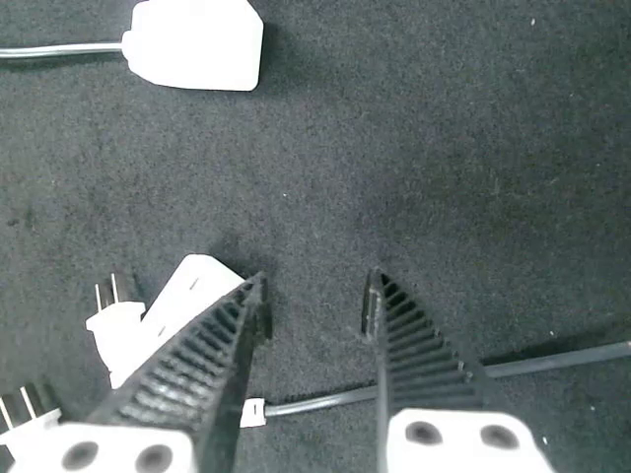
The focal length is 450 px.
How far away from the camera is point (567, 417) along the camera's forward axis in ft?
0.50

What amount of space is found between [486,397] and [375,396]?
0.269 ft

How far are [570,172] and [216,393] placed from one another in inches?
5.34

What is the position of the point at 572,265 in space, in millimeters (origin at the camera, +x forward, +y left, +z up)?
(153, -89, -12)

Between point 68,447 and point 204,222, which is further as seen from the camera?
point 204,222

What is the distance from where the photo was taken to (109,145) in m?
0.19

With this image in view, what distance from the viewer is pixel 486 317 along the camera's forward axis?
15.8 cm

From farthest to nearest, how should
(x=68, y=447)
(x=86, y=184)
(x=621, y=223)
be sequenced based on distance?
(x=86, y=184) > (x=621, y=223) > (x=68, y=447)

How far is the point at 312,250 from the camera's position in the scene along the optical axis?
0.17 meters

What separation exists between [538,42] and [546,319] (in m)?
0.10

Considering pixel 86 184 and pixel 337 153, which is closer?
pixel 337 153

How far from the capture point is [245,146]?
0.18 meters

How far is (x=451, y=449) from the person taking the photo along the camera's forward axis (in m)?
0.08

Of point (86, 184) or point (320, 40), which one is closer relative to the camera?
point (320, 40)

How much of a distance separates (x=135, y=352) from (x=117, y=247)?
4.6 cm

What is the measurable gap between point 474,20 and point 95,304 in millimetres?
188

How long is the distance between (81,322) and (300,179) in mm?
115

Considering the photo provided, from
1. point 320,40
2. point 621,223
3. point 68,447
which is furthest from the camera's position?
point 320,40

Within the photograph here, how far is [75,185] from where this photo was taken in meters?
0.20

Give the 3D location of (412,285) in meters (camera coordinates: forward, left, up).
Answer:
(0.164, -0.038, -0.020)

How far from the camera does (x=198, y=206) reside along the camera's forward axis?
0.603 ft

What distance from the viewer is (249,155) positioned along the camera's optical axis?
179mm

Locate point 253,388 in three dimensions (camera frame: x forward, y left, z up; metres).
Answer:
(0.177, 0.022, -0.063)
